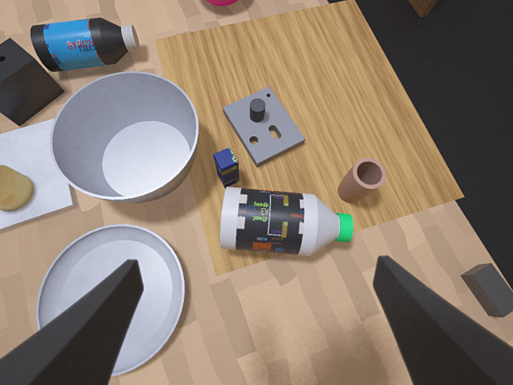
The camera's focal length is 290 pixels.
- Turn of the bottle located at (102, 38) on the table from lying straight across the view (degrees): 12°
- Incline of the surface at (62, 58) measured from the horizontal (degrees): 74°
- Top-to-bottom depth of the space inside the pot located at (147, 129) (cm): 6.5 centimeters
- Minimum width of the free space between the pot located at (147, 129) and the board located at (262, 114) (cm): 5.2 centimeters
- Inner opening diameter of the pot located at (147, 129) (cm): 13.9 centimeters
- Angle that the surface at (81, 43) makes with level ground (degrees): 45°
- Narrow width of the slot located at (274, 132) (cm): 1.1 centimeters
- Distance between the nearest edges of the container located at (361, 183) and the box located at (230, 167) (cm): 11.7 centimeters
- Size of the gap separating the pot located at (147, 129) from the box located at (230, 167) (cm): 1.7 centimeters
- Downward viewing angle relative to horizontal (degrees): 71°
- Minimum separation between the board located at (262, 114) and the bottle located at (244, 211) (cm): 4.4 centimeters
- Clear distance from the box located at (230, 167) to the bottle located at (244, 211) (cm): 1.3 centimeters
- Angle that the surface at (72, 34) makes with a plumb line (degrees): 68°
